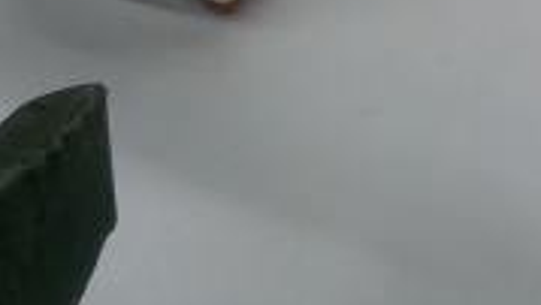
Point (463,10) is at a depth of 0.239 meters.
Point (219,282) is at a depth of 0.175 meters.
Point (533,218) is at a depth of 0.181 meters.
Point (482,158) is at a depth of 0.195 meters.
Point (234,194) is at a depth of 0.192 meters.
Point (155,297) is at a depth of 0.173 meters.
